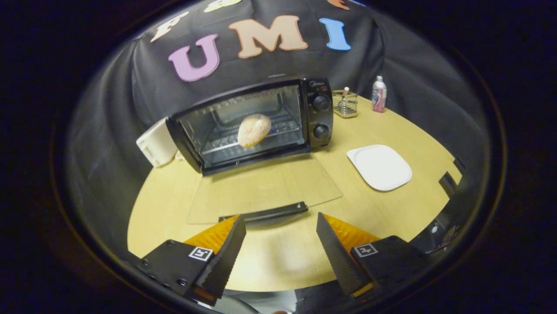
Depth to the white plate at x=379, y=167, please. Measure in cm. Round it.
27
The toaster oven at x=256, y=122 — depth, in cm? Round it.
26
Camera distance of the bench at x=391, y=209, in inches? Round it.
8
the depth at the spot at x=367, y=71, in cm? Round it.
58
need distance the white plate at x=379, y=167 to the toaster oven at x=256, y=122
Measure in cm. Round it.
28
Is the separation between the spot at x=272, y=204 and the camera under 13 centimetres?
Nope.
